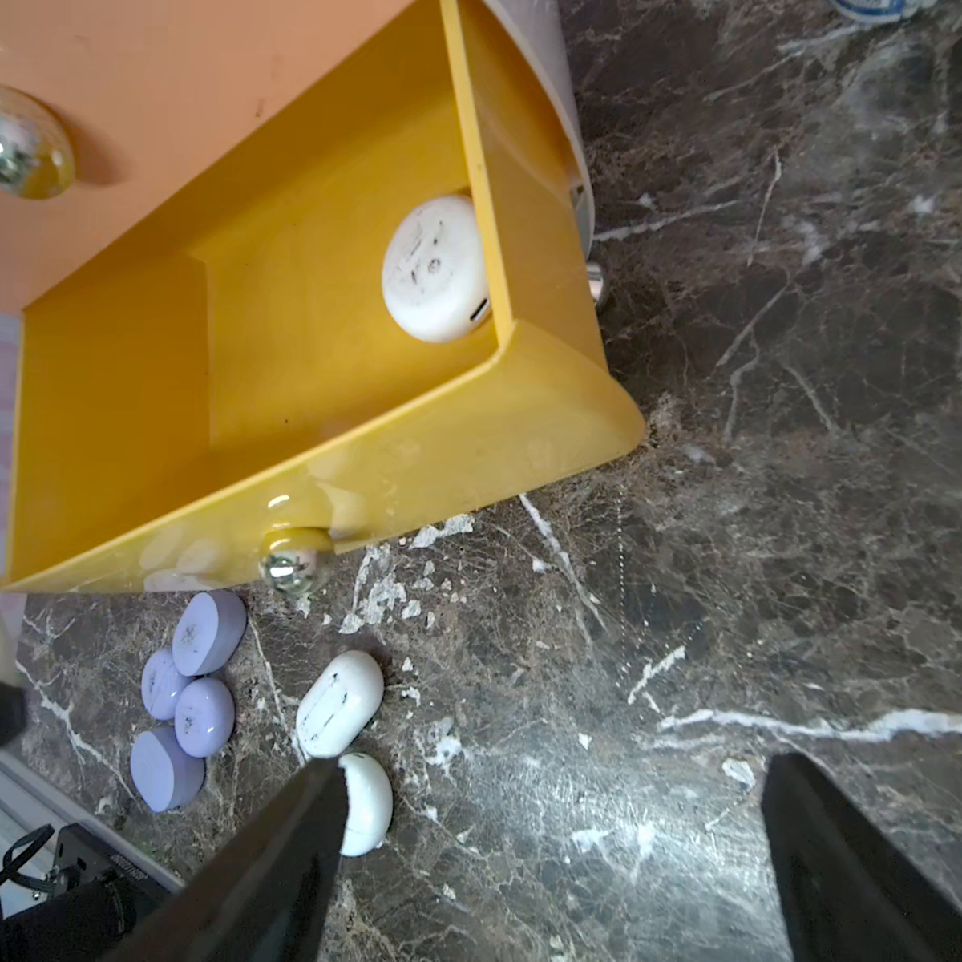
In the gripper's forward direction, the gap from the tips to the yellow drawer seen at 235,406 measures 18.5 cm.
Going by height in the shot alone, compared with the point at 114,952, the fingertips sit higher.
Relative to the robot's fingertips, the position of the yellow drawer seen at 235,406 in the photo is higher.
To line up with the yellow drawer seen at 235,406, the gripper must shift left.
